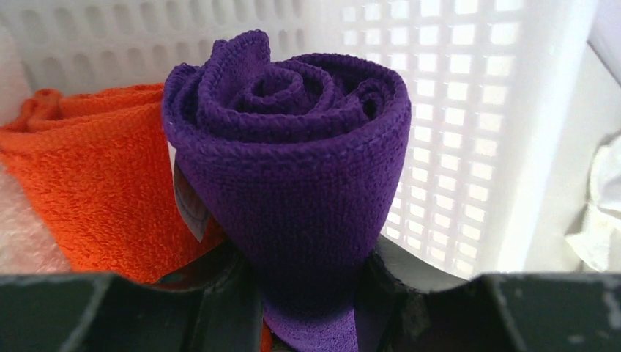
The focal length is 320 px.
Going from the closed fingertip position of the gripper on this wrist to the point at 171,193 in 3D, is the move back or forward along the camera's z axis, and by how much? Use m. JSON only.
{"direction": "back", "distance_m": 0.045}

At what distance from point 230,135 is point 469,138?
9.7 cm

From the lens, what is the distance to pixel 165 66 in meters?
0.133

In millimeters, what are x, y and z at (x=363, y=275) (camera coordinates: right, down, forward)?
(16, 31, 99)

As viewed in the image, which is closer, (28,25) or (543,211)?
(28,25)

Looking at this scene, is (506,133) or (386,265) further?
(506,133)

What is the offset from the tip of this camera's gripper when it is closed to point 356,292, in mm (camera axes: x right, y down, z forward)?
(17, 23, -38)

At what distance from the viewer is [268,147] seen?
0.063 m

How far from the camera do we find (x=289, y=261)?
0.087 m

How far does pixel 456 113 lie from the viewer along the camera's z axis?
0.123 metres

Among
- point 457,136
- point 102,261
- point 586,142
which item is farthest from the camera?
point 586,142

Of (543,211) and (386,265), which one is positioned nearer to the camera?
(386,265)

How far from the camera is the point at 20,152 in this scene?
81 mm

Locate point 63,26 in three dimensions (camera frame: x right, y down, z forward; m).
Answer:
(-0.090, -0.055, 0.113)

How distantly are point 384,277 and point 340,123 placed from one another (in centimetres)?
3.8

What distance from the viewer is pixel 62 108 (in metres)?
0.100

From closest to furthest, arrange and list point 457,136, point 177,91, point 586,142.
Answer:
point 177,91
point 457,136
point 586,142

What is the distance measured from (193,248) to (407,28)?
0.384ft

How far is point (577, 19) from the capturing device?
251mm

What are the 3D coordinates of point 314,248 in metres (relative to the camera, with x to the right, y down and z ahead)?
(0.001, 0.019, 0.083)

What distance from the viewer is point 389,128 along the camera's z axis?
70mm

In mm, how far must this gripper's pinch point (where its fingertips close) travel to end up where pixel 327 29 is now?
93

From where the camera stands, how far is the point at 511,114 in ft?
0.356

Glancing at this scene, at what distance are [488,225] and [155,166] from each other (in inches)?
5.16

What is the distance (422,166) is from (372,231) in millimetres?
68

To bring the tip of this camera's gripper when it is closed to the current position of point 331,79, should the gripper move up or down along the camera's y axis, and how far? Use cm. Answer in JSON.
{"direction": "up", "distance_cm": 4.4}

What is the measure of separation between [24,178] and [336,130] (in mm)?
85
